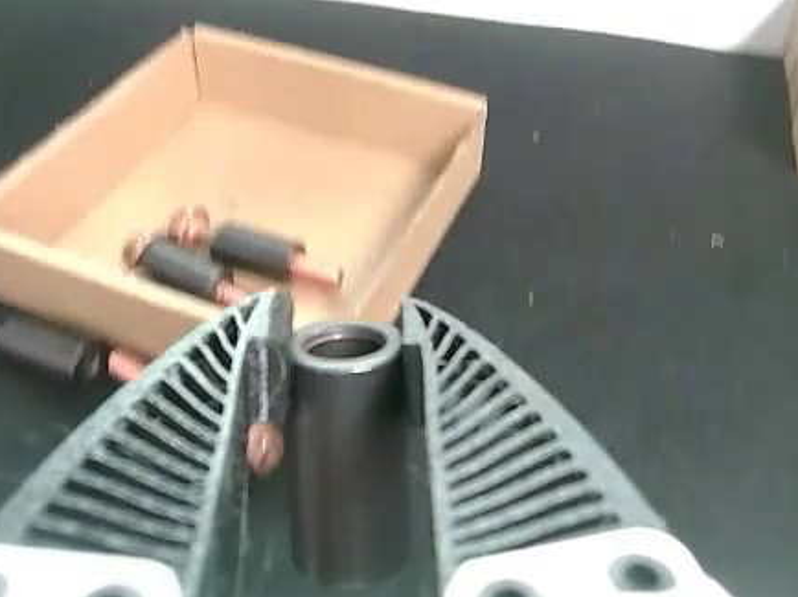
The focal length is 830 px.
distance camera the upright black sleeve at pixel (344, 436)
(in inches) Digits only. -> 4.9
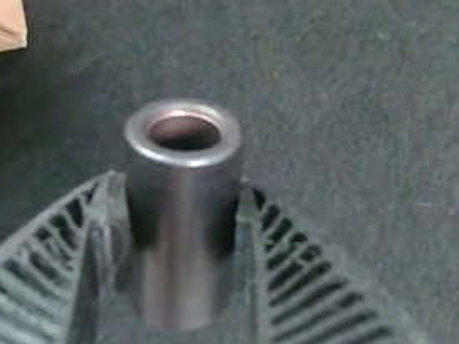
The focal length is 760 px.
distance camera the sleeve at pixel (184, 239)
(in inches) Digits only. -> 5.0
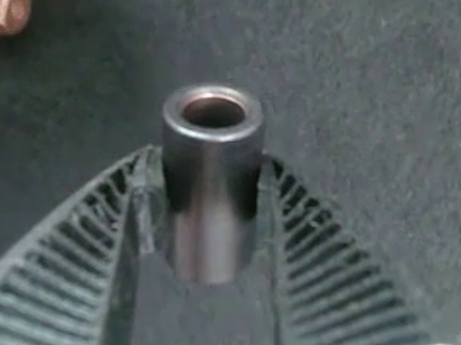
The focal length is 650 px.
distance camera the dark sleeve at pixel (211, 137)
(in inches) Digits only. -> 4.7
